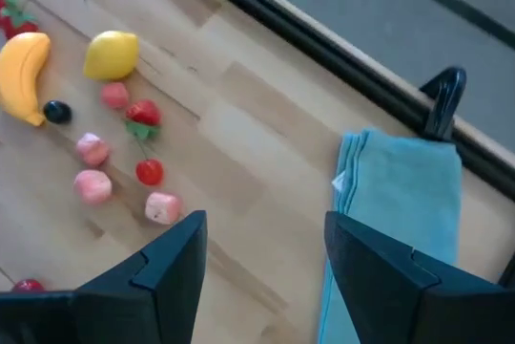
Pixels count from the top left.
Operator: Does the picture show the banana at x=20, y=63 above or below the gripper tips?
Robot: Above
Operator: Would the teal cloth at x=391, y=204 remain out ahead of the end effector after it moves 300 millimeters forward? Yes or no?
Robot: No
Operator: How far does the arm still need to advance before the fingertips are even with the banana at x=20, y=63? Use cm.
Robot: 22.2 centimeters
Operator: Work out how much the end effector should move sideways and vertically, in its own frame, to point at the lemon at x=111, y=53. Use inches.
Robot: 5.5 inches left, 2.2 inches up
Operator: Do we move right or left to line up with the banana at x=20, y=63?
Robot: Left
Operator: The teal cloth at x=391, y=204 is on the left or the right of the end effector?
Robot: Right
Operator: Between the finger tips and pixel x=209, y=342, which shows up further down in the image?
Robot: Pixel x=209, y=342
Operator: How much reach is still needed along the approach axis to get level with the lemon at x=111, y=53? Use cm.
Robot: 22.1 centimeters
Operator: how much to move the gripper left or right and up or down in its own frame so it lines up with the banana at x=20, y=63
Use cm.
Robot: 23.0 centimeters left, 4.7 centimeters up
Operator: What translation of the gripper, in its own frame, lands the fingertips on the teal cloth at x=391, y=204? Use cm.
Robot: 13.0 centimeters right, 8.0 centimeters down, 17.2 centimeters forward
